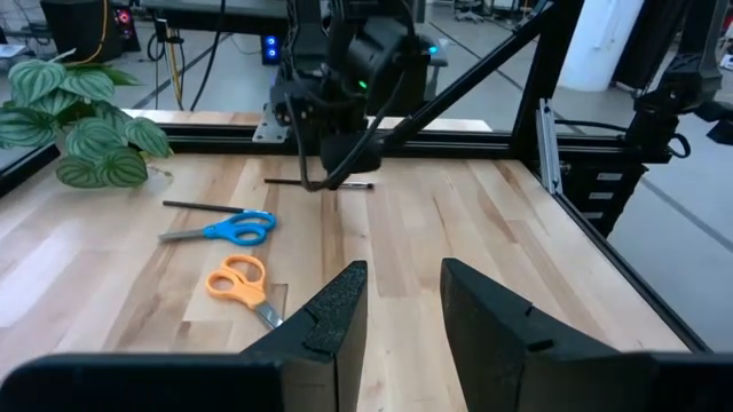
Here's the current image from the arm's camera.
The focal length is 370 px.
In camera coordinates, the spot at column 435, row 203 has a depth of 50.0 centimetres.
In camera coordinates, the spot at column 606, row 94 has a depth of 366.2 centimetres.
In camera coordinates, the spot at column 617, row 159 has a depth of 64.0 centimetres.
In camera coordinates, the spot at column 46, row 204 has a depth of 44.0 centimetres.
